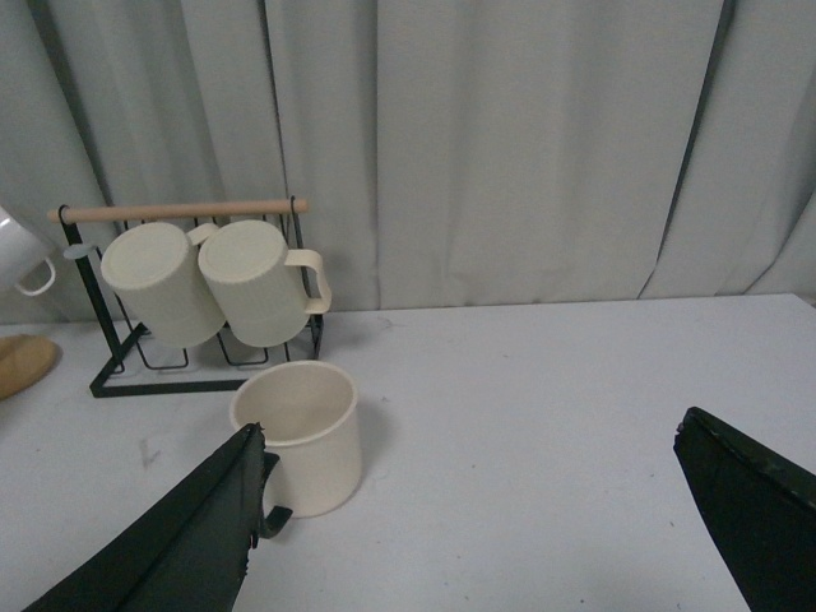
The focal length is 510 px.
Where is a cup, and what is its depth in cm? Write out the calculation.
Location: (301, 402)
Endpoints: (278, 366), (335, 507)
Size in the image = sqrt((335 - 278)**2 + (507 - 366)**2) = 152 px
True size ~ 11.9 cm
Depth = focal length * true size / size in the image = 510 * 11.9 / 152 = 39.9 cm
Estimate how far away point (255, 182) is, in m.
0.53
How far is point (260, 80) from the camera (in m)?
0.47
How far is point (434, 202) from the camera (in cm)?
55.6
